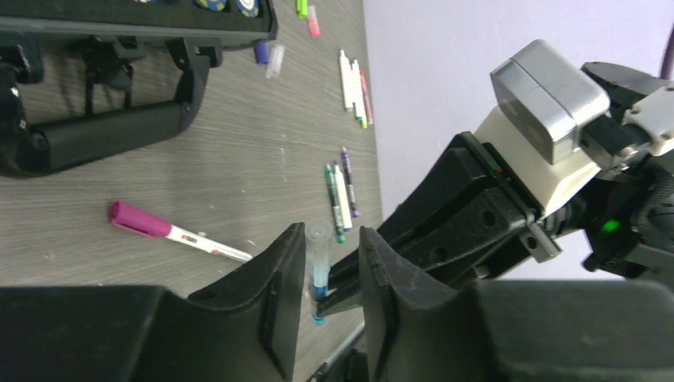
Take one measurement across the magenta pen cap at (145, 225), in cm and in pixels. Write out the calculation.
Real size: about 4.0 cm
Edge pixels: (110, 209), (166, 235)
Apparent size = sqrt((166 - 110)^2 + (235 - 209)^2) = 62 px
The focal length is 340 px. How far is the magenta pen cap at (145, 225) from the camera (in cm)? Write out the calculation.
Distance from the camera = focal length * real size / apparent size = 340 * 4.0 / 62 = 21.9 cm
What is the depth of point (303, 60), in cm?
46.8
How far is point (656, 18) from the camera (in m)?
0.58
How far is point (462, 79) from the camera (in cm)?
70.0
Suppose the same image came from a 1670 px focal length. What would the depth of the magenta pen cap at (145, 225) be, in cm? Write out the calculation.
Distance from the camera = focal length * real size / apparent size = 1670 * 4.0 / 62 = 107.7 cm
